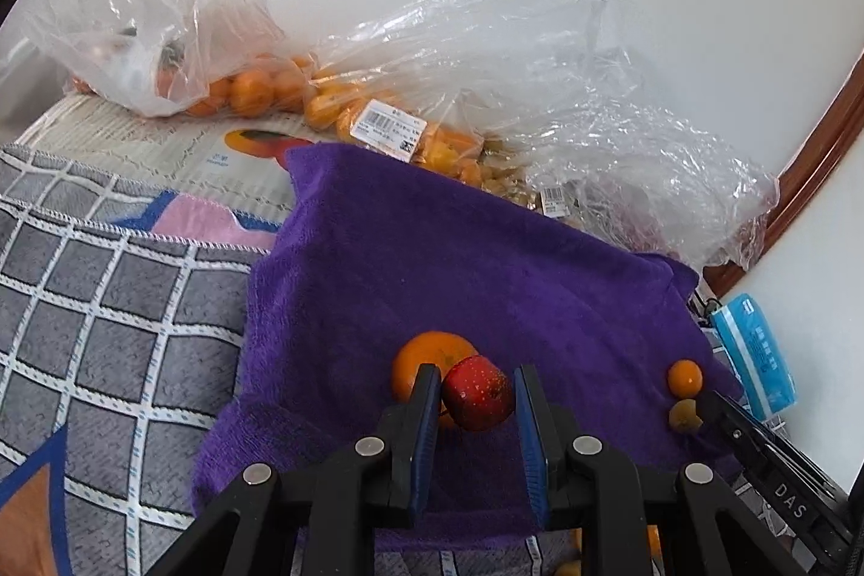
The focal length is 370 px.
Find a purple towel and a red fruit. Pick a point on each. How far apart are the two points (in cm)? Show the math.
Purple towel: pixel (386, 251), depth ≈ 20.8 cm
Red fruit: pixel (477, 391), depth ≈ 11.3 cm
Offset across the image ≈ 7.2 cm
Depth offset = 20.8 - 11.3 = 9.5 cm
Distance = √(offset across the image² + depth offset²) = √(7.2² + 9.5²) = 11.9 cm
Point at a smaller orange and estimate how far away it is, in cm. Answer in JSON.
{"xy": [683, 375], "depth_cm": 26.4}
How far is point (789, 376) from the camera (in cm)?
31.4
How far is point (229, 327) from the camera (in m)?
0.132
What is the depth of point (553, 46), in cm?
28.3
